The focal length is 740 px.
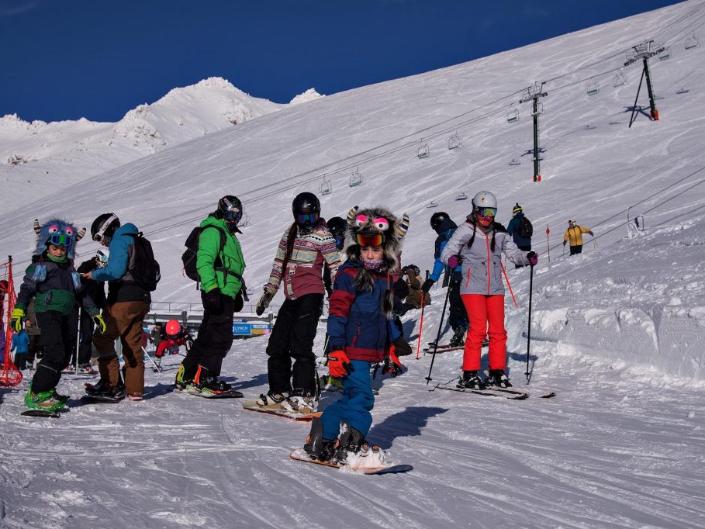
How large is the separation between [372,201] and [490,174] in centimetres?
610

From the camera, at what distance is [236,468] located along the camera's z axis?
455 centimetres

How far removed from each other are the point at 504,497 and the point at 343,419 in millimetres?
1127

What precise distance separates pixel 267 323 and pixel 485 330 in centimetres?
1263

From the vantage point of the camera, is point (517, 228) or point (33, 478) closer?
point (33, 478)

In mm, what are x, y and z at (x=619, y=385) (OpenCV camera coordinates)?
(2909, 1323, 7980)

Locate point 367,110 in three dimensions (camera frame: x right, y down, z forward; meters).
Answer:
(1.23, -12.81, 61.39)

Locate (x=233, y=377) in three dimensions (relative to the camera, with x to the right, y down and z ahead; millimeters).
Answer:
(-1689, 1608, 10559)

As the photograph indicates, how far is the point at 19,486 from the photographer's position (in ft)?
12.3

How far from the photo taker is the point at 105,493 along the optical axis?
376cm

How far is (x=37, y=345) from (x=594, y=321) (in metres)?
10.3

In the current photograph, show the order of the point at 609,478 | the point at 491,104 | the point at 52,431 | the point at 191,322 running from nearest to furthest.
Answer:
the point at 609,478, the point at 52,431, the point at 191,322, the point at 491,104

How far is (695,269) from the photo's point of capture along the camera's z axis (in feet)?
31.1

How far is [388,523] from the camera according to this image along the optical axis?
3.58 meters

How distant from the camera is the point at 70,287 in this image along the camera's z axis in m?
6.80

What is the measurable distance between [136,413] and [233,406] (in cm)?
94

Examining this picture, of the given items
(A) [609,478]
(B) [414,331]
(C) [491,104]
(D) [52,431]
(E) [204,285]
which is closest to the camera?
(A) [609,478]

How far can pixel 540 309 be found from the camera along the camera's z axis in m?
10.8

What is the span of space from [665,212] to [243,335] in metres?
13.5

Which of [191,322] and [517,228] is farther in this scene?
[191,322]

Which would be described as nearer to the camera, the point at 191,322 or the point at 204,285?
the point at 204,285

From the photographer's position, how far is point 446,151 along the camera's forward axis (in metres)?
43.7

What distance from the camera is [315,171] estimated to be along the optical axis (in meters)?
46.9
